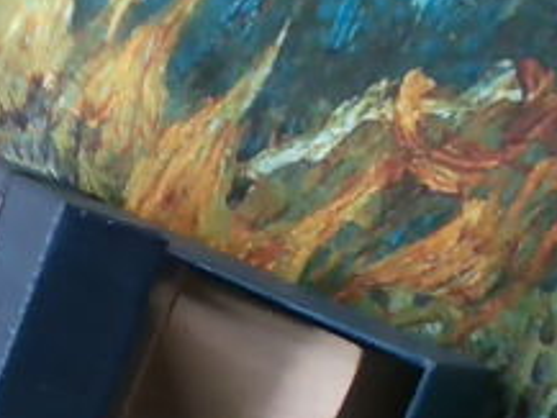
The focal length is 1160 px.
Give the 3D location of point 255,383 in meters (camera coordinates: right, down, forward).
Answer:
(-0.006, 0.050, 0.337)

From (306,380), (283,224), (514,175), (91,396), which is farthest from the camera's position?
(283,224)

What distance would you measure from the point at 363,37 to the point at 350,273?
0.262 ft

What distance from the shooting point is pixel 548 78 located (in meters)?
0.38

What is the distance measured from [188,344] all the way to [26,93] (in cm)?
15.7

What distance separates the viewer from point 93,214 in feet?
0.97

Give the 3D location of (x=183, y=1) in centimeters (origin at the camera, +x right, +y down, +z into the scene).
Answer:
(-3.5, -7.7, 43.3)

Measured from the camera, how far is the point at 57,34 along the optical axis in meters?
0.45

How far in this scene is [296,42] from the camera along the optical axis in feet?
1.36

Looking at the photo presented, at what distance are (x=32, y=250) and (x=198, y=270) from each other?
61 millimetres

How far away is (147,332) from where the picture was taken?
0.35 metres

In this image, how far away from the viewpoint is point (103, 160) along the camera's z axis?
1.432 ft

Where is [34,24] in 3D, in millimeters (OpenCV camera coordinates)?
(-97, -74, 457)

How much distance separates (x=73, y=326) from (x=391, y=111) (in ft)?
0.48

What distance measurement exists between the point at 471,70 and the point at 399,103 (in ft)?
0.08

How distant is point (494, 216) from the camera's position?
378mm

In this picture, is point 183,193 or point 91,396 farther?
point 183,193

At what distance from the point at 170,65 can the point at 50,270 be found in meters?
0.15

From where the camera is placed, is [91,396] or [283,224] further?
[283,224]

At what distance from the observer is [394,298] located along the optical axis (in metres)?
0.39

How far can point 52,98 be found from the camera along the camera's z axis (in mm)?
449

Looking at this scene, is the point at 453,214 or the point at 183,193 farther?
the point at 183,193

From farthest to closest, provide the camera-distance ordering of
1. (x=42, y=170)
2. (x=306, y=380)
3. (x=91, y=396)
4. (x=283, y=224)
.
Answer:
(x=42, y=170) → (x=283, y=224) → (x=306, y=380) → (x=91, y=396)
